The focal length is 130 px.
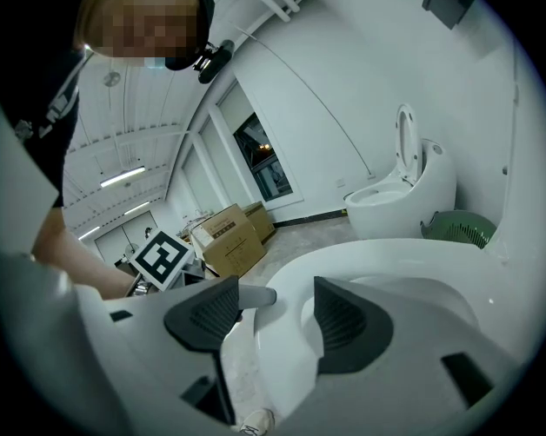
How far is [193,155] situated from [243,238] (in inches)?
119.53

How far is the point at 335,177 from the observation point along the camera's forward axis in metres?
1.349

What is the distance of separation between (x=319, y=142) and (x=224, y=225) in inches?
52.08

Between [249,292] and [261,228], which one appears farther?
[261,228]

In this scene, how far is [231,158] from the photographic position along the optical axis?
209.5 cm

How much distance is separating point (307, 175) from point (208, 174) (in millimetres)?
2294

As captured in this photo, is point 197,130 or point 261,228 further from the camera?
point 197,130

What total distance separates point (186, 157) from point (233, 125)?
2191mm

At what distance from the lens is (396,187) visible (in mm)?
652

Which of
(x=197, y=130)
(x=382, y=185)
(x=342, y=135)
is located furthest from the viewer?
(x=197, y=130)

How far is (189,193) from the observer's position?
3.745 metres

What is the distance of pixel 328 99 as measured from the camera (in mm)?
981

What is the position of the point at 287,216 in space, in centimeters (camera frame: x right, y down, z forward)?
(22.1, -2.0, 199.7)

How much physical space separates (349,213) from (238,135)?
224.4 cm

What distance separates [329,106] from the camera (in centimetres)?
101.7

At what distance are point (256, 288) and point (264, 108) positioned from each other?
76.43 inches

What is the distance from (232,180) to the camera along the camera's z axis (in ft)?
8.234

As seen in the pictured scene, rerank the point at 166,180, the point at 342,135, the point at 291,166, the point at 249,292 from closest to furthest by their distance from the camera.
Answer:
the point at 249,292 < the point at 342,135 < the point at 291,166 < the point at 166,180

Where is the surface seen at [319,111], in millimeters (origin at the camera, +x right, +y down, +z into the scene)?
(486, -1115, 1094)

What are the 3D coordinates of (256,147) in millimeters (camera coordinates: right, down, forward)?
(-270, -1177, 2003)

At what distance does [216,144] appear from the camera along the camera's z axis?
234.8 cm

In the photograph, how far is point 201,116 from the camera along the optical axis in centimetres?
204.6
